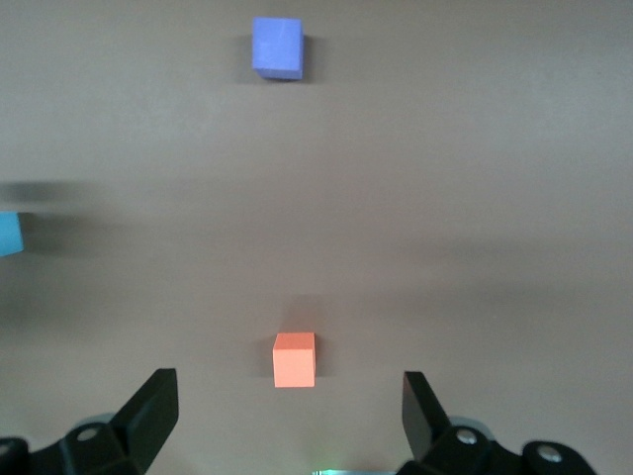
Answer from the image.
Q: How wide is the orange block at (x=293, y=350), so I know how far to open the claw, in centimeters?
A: about 6.3 cm
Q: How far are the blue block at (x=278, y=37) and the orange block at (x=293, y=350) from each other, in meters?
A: about 0.433 m
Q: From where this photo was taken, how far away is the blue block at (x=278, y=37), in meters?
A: about 0.473 m
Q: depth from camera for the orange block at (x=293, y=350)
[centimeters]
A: about 57.8 cm
